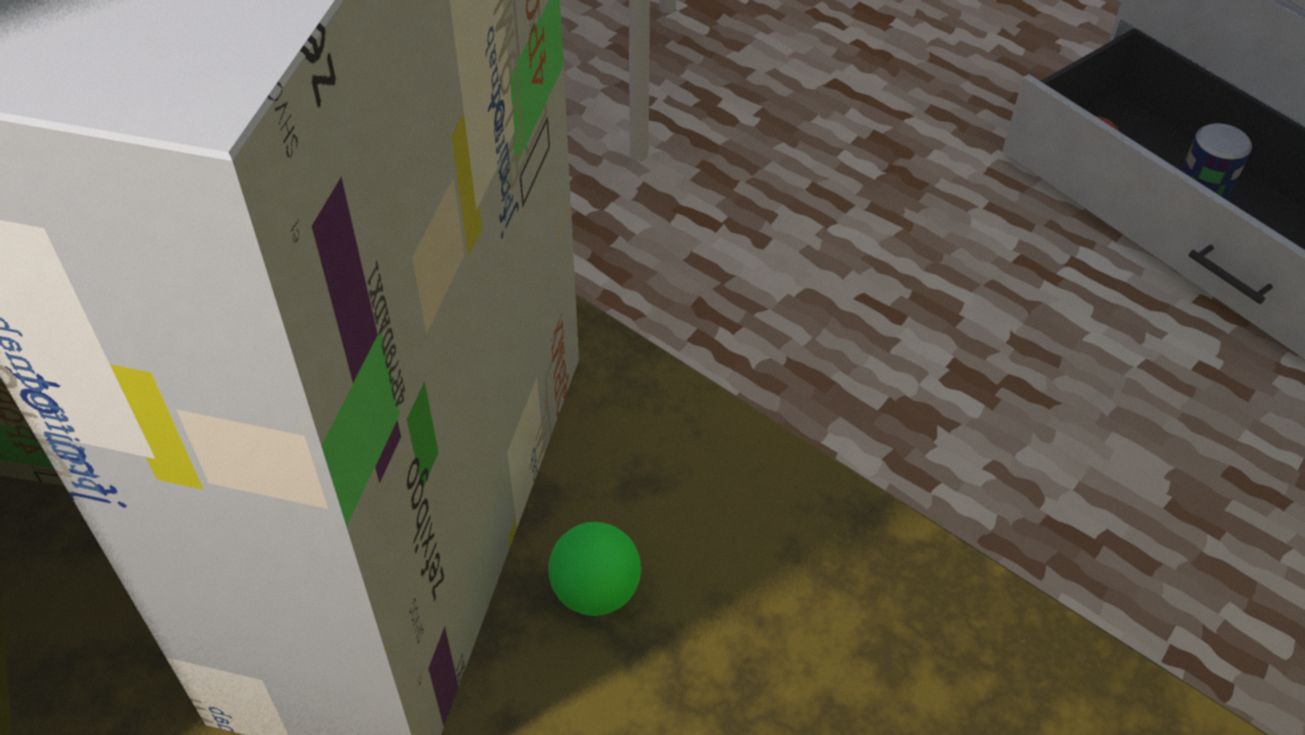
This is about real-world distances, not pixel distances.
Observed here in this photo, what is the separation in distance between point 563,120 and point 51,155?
19.0 cm

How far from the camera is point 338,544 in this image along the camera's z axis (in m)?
0.263

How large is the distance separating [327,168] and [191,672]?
17.7 cm

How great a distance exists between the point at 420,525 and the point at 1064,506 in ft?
4.349

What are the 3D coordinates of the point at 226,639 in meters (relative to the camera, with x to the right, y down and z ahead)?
(-0.104, 0.066, 0.313)

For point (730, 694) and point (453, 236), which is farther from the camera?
point (730, 694)

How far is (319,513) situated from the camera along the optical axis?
0.838 ft

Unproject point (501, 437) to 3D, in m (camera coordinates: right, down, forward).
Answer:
(-0.043, 0.020, 0.366)

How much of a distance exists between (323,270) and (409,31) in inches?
2.01

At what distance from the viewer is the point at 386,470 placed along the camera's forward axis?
0.274 metres

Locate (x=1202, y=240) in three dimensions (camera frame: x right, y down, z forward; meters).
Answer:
(0.726, -0.168, 1.691)

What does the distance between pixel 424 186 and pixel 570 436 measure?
0.583 feet

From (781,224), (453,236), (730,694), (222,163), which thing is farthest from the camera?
(781,224)

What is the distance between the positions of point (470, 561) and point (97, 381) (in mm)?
139

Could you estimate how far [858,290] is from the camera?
1734 millimetres

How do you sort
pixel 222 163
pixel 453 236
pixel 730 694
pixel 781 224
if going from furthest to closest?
pixel 781 224
pixel 730 694
pixel 453 236
pixel 222 163

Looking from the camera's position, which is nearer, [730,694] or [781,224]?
[730,694]

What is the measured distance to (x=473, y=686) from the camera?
0.371 m

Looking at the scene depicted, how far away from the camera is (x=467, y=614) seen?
36.5 centimetres

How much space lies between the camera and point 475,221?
303 mm

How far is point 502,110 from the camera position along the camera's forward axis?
0.308 meters

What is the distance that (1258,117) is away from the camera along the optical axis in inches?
71.79

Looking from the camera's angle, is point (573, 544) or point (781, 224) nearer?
point (573, 544)
